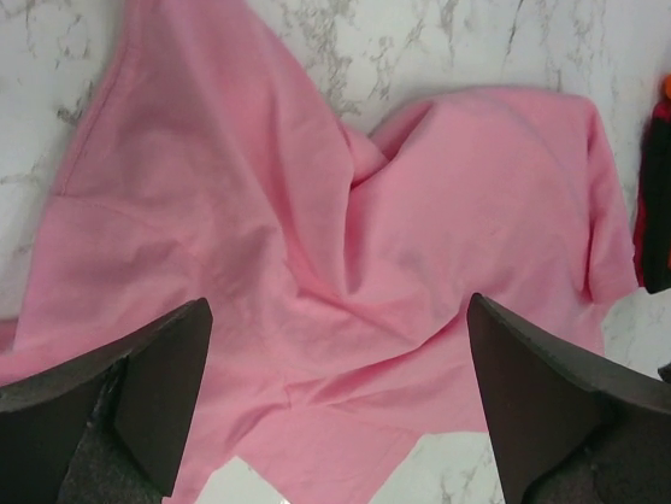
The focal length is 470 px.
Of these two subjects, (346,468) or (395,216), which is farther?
(346,468)

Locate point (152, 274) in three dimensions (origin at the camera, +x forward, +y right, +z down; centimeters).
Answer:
(26.4, -10.2, 1.2)

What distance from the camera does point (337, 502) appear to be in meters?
0.375

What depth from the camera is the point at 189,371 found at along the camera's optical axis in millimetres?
130

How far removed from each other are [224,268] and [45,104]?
0.120 metres

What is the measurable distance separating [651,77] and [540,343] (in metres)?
0.553

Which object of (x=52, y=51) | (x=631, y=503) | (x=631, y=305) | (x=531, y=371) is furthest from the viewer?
(x=631, y=305)

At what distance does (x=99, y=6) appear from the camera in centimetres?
23.1

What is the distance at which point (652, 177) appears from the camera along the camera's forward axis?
52.2cm

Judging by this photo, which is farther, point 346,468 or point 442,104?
point 346,468

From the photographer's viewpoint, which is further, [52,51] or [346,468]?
[346,468]

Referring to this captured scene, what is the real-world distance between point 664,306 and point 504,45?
1.538 feet

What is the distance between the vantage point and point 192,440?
0.298 metres

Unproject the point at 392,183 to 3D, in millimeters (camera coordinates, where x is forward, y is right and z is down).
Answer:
(293, 35, -42)

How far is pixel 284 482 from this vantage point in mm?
344

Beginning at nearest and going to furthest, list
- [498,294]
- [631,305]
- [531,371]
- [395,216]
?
[531,371]
[395,216]
[498,294]
[631,305]

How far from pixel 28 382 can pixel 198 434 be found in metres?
0.235

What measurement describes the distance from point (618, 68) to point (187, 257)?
1.537 feet

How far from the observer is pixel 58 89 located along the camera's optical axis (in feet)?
0.750

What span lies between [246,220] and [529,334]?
192 millimetres

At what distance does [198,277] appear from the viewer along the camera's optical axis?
276mm

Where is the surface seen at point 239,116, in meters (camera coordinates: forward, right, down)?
(0.255, -0.052, -0.073)

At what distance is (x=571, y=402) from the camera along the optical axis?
8.2 cm
